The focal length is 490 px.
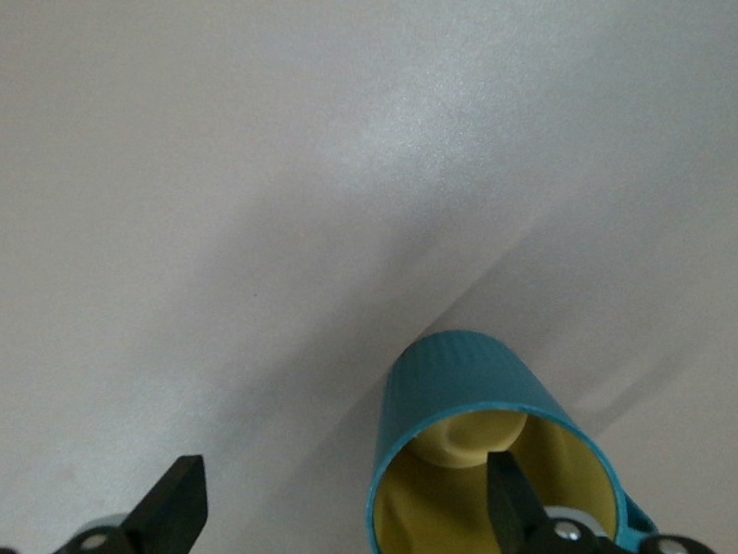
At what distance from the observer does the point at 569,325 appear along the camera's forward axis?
24.4 centimetres

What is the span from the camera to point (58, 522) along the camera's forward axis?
0.905 feet

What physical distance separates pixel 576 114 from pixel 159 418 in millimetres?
264

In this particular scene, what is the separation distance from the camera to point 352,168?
23.8 centimetres

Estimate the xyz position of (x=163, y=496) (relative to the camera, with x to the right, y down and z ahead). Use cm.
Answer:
(-5.3, 5.7, 12.4)

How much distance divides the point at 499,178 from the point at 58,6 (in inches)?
8.90

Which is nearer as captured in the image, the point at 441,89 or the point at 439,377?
the point at 439,377

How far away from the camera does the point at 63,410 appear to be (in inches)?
10.44

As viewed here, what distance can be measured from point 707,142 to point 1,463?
406 mm

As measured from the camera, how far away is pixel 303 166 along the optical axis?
23.9cm

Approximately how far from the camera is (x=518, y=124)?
23.1 cm

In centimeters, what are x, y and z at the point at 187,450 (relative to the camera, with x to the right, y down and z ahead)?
(-9.9, 9.5, 26.5)

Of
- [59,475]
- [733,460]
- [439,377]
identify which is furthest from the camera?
[59,475]

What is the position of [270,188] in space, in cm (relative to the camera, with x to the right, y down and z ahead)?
(-4.9, -4.4, 24.1)

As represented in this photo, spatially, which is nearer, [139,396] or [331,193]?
[331,193]

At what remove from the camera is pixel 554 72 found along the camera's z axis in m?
0.226

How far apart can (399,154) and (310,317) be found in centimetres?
9.3

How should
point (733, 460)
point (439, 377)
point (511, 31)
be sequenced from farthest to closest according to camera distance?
point (733, 460), point (511, 31), point (439, 377)

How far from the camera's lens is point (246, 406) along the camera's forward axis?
0.850ft

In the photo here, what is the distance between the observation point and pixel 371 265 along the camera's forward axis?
0.244 meters

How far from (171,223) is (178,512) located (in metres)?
0.156

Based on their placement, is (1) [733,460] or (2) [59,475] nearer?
(1) [733,460]

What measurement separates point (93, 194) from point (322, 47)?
136 mm
